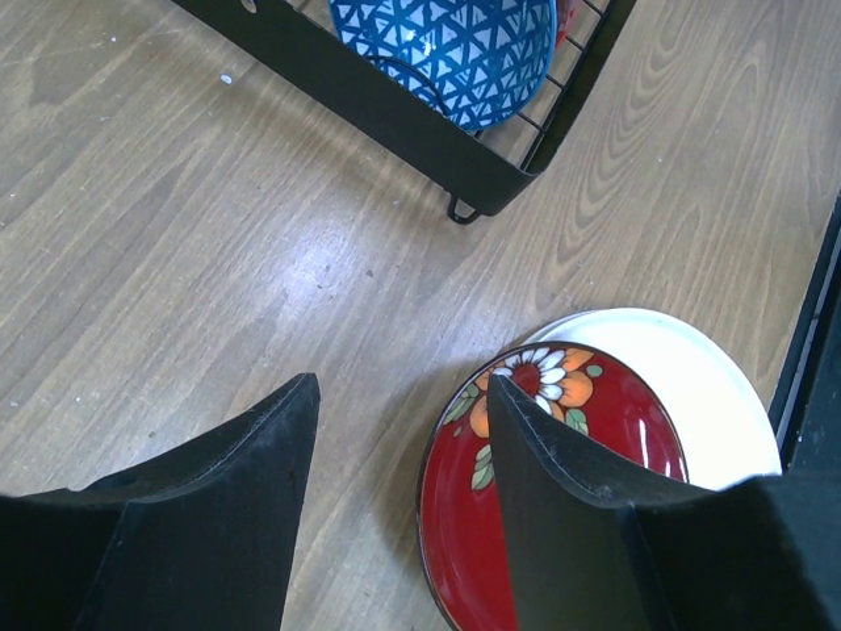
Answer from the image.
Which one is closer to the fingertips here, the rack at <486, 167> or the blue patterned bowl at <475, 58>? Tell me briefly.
Pretty sure it's the rack.
